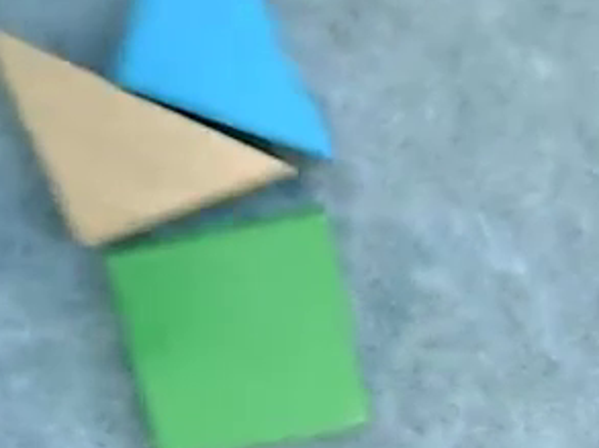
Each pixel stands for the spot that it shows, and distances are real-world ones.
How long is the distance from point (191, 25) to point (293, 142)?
0.022 metres

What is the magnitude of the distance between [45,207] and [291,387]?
0.049 m

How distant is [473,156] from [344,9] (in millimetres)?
31

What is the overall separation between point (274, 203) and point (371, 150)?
0.69 inches

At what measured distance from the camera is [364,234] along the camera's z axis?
15.2 centimetres

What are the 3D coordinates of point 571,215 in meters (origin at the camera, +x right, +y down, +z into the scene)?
(0.045, -0.001, 0.153)

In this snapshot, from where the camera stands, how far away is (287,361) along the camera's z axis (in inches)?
5.71

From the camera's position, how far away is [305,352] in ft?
0.476

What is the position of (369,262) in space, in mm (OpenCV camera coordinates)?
(12, 6, 153)

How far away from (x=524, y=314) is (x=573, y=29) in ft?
0.150

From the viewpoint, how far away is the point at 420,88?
14.9cm

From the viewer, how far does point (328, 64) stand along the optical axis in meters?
0.147

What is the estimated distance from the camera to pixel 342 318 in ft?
0.475

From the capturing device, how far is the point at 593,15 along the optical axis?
0.148 m

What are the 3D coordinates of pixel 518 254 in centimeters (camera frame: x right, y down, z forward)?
(3.6, 0.5, 15.3)

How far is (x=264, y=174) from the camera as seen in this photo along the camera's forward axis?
141mm

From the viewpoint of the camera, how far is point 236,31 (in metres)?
0.137

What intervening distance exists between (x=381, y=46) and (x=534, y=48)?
0.079ft
